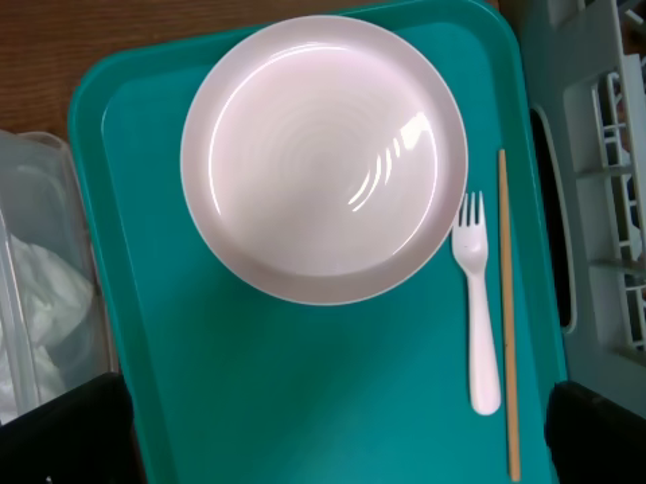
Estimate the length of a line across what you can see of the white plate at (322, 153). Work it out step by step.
Actual size ≈ 18.9 cm
Edges: (181, 160), (466, 160)
Size in the image = 466 − 181 = 285 px
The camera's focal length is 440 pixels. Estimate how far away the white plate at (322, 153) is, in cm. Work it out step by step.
Depth = focal length × actual size / size in the image = 440 × 18.9 / 285 = 29.2 cm
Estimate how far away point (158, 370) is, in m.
0.315
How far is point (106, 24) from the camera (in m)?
0.301
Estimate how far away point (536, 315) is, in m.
0.314
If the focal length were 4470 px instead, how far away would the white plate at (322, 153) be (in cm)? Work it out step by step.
Depth = focal length × actual size / size in the image = 4470 × 18.9 / 285 = 296.4 cm
